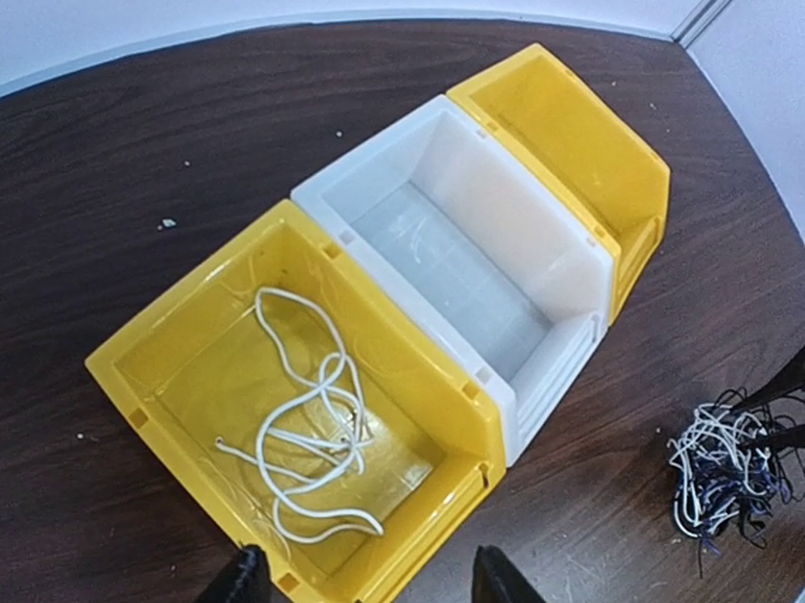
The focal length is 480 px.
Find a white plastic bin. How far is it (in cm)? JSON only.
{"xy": [468, 243], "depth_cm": 32.1}
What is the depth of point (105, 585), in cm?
21.1
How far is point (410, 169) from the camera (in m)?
0.307
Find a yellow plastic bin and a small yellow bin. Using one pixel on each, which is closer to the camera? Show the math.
Yellow plastic bin: at (530, 102), depth ≈ 33.5 cm
Small yellow bin: at (192, 372), depth ≈ 25.7 cm
Depths: 25.7 < 33.5
Answer: small yellow bin
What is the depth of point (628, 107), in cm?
42.9
